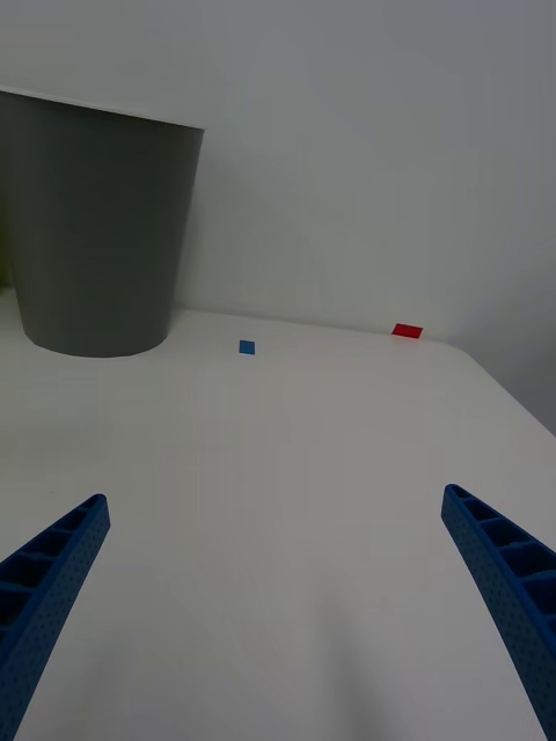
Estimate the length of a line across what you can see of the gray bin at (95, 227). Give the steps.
Real size ≈ 22.7 cm
Edge pixels: (59, 351), (102, 111)
Size in pixels = √((102 − 59)² + (351 − 111)²) = 244 px
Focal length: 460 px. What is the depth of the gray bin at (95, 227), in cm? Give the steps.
Depth = focal length × real size ÷ size in pixels = 460 × 22.7 ÷ 244 = 42.8 cm
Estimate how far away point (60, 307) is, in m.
0.43
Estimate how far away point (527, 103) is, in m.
0.54
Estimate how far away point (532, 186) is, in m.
0.59
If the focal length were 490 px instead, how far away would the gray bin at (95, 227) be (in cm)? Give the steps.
Depth = focal length × real size ÷ size in pixels = 490 × 22.7 ÷ 244 = 45.6 cm
